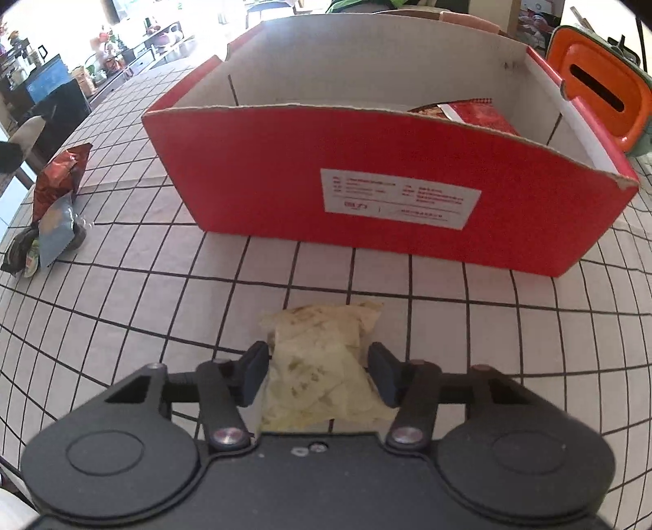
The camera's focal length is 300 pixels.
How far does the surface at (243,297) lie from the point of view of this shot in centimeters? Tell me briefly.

About 19.4 cm.

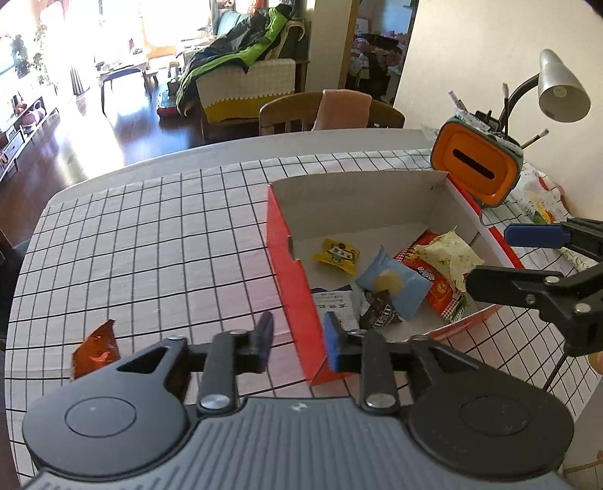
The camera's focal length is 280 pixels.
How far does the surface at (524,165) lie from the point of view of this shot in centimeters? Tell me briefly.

About 60.2 cm.

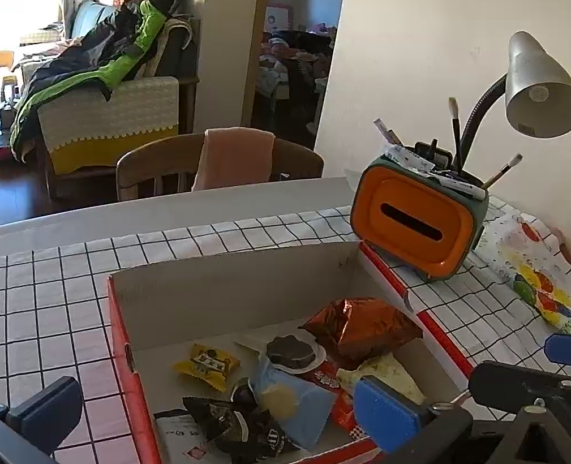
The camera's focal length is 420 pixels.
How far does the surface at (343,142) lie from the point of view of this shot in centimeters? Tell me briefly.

About 132.7 cm.

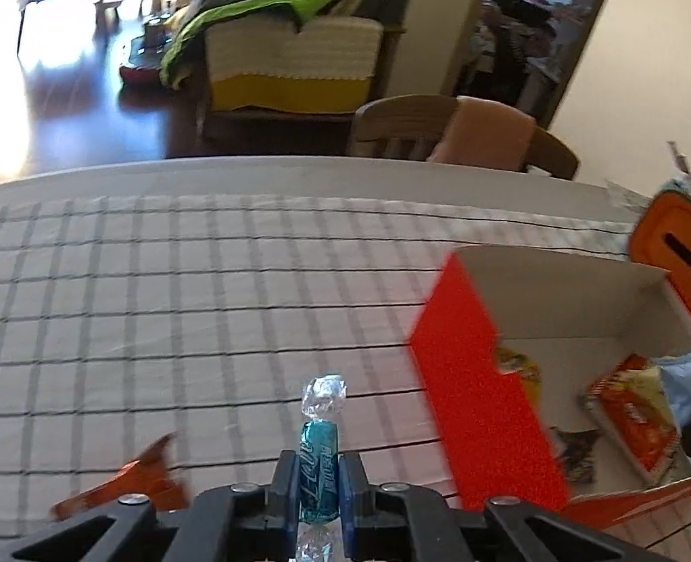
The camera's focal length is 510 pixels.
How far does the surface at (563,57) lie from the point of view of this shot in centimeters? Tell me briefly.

About 292.1 cm.

